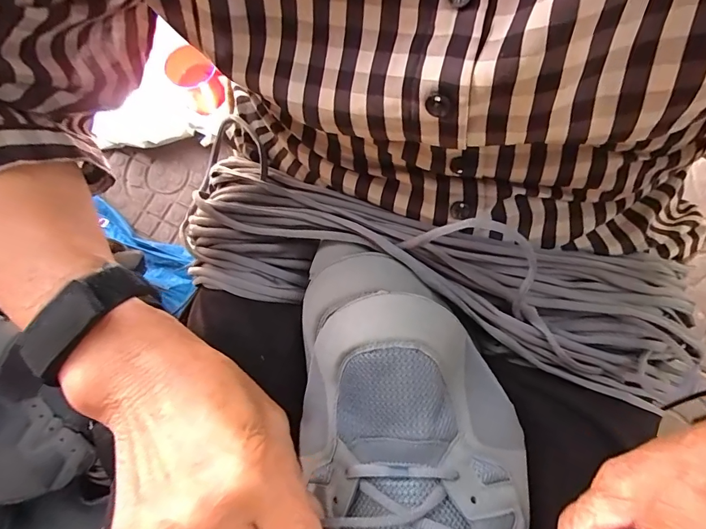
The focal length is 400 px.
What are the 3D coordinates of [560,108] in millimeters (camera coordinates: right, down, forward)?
(89, -66, 166)

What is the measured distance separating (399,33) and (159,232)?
0.70 metres

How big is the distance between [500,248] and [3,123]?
11.24 inches

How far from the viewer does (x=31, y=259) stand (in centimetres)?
19.9

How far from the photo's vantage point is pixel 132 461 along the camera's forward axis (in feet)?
0.59

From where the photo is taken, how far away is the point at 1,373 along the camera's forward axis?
1.398ft

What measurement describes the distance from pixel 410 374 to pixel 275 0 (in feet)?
0.65

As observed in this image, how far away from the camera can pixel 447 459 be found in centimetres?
21.2

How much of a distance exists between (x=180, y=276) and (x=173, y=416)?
617mm

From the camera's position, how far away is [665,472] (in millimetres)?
161

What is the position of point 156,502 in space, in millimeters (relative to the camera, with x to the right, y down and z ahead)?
(-80, 97, 166)

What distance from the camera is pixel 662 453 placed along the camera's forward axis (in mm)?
168

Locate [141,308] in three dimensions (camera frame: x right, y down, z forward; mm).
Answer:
(-105, 22, 204)

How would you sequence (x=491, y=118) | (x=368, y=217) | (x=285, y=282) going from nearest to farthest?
(x=491, y=118) → (x=368, y=217) → (x=285, y=282)

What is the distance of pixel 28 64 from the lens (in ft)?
0.70

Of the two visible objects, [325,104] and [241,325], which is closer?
[325,104]

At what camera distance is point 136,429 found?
184mm

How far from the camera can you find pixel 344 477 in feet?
0.74

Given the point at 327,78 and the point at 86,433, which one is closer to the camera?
the point at 327,78

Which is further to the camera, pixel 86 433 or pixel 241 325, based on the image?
pixel 86 433

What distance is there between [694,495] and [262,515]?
17.1 cm

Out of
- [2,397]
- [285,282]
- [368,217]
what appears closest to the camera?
[368,217]

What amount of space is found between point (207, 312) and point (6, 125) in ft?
0.51
